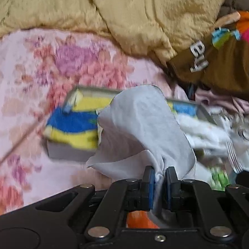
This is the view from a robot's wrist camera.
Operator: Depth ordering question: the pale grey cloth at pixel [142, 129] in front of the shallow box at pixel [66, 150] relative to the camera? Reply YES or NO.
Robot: YES
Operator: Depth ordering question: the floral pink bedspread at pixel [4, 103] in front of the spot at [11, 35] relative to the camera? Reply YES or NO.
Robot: YES
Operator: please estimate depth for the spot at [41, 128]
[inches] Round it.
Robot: Depth: 15 in.
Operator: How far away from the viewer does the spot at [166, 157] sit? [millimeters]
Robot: Its depth is about 153 mm.
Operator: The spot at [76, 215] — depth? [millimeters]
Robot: 75 mm.
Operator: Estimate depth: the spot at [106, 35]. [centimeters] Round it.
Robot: I'd say 67 cm.
